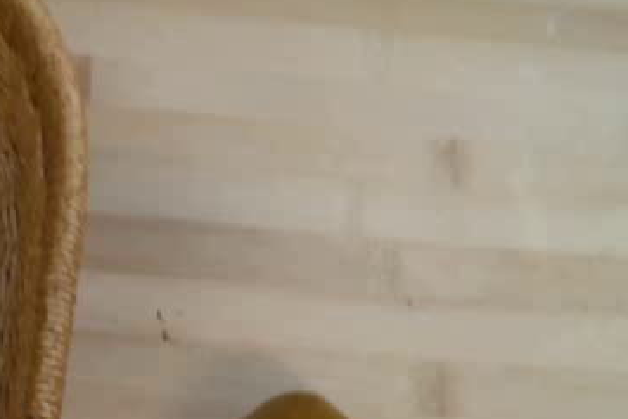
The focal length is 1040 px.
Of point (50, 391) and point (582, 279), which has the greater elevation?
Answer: Point (50, 391) is higher.
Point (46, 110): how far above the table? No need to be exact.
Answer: It's 65 millimeters up.
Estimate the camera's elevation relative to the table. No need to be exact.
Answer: It's 362 millimeters up.
